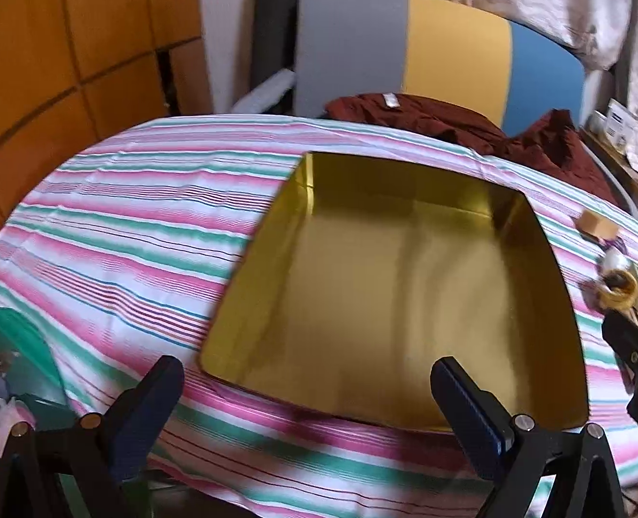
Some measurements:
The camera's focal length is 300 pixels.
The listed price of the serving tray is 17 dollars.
Find the real distance, not the image one, between the striped tablecloth at (126,233) and point (529,430). In cm, please. Round it. Leave out the unit. 40
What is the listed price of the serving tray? 17 dollars
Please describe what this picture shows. A shallow gold-coloured tray rests on a table covered with a multicoloured striped cloth, with dark gripper parts visible in the foreground and a chair draped with brown fabric behind.
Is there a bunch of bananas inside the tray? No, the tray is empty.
The striped tablecloth at (126,233) is how far from the camera in cm? Round it. Leave out the unit. 31
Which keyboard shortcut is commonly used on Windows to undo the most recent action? Ctrl + Z
How far is point (491,160) from where the picture was taken in cm? Round it. Leave out the unit. 46
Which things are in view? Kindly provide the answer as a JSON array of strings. ["gold-coloured tray", "striped tablecloth", "black gripper parts", "brown fabric", "grey, yellow and blue backrest", "brown wooden panels", "small tan block", "roll of tape"]
How far off is point (521,325) from whoever took this picture in cm? Round it. Leave out the unit. 23
